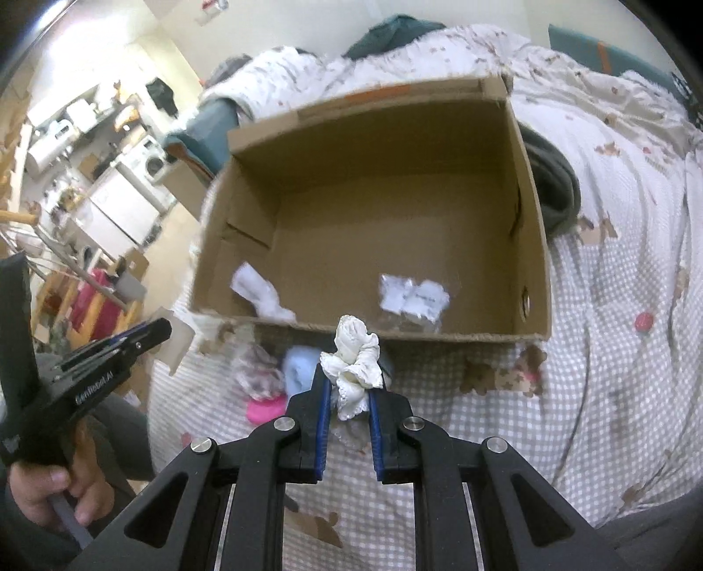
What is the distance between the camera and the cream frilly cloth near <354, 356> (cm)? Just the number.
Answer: 11.3
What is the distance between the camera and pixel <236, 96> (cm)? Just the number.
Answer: 54.6
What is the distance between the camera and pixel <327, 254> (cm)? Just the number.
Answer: 29.1
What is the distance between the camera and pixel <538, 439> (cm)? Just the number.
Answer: 13.5
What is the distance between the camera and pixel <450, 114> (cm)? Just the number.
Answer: 17.1
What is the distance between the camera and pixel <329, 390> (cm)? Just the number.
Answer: 10.1
